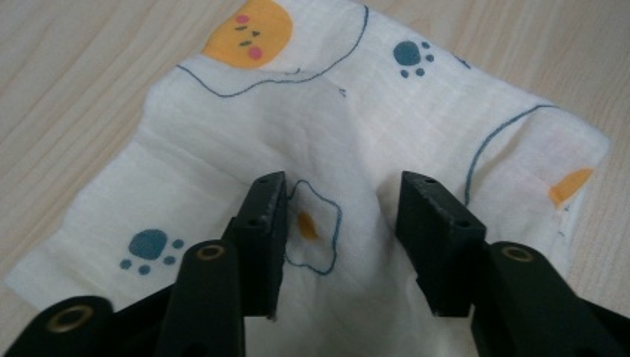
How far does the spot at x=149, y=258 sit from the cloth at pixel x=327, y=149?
roughly 6.8 centimetres

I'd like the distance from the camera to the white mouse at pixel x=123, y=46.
not in view

